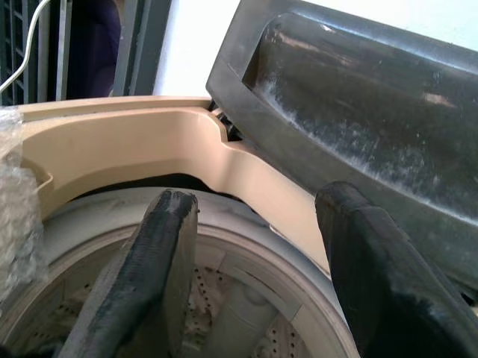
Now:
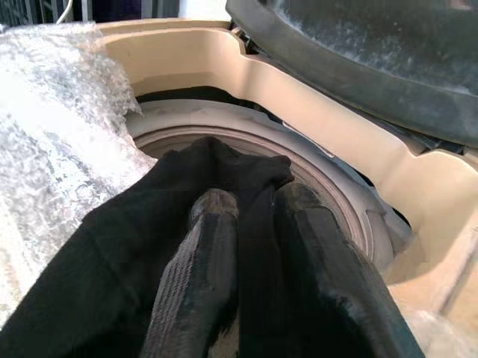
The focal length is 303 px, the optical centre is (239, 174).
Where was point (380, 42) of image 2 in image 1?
[397, 152]
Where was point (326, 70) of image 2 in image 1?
[327, 176]
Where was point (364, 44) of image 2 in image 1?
[375, 150]
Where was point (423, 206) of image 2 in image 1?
out of view
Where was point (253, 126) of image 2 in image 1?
[233, 223]
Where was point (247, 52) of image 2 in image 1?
[229, 139]
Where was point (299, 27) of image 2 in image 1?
[294, 118]
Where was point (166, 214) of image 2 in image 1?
out of view
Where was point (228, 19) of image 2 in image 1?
[209, 97]
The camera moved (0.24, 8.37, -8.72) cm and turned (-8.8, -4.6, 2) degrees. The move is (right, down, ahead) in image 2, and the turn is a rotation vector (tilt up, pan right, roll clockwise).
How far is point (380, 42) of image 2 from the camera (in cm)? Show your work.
Same point in image 1: (397, 152)
Lens distortion: small
With the camera's turn undone = (397, 152) rotated by (8.8, 4.6, -2) degrees = (432, 96)
Disparity in y = 96 - 42 = 54 px
Pixels from centre = 96 - 174 = -78 px
Depth = (focal length * move down - pixels from centre * move ahead) / disparity = (303 * 8.37 - (-78) * (-8.72)) / 54 = (2536.11 - 680.16) / 54 = 1855.95 / 54 = 34.4 cm
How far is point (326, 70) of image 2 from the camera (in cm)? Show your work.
Same point in image 1: (327, 176)
Lens distortion: small
With the camera's turn undone = (327, 176) rotated by (8.8, 4.6, -2) degrees = (355, 125)
Disparity in y = 125 - 70 = 55 px
Pixels from centre = 125 - 174 = -49 px
Depth = (focal length * move down - pixels from centre * move ahead) / disparity = (303 * 8.37 - (-49) * (-8.72)) / 55 = (2536.11 - 427.28) / 55 = 2108.83 / 55 = 38.3 cm
